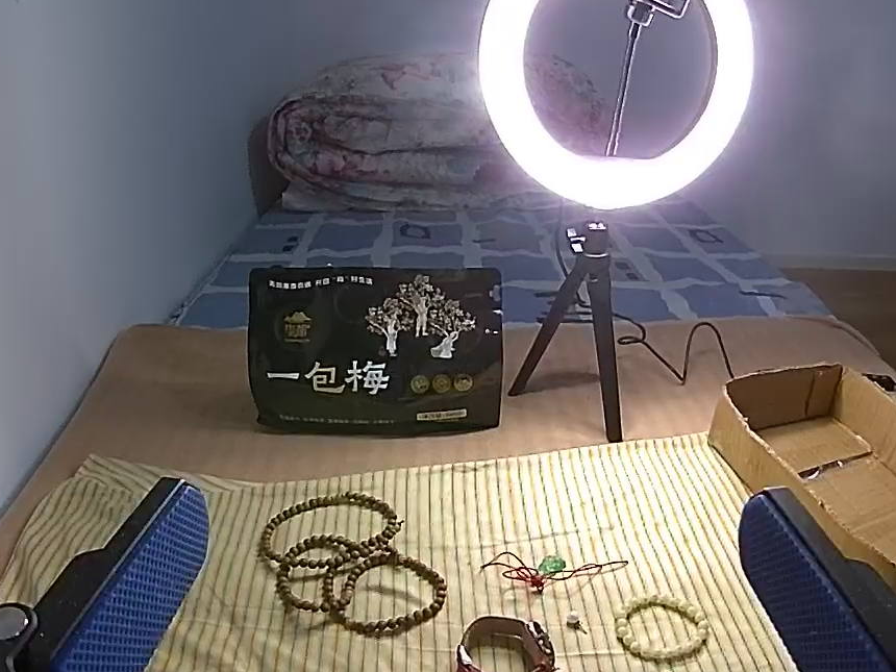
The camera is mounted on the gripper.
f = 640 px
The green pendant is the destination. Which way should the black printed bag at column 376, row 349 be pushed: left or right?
right
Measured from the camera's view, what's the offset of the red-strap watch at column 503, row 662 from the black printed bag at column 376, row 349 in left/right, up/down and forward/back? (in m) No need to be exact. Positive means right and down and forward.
[0.11, 0.19, -0.22]
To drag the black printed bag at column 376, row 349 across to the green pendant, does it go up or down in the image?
down
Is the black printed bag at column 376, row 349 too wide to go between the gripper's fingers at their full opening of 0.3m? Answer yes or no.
no
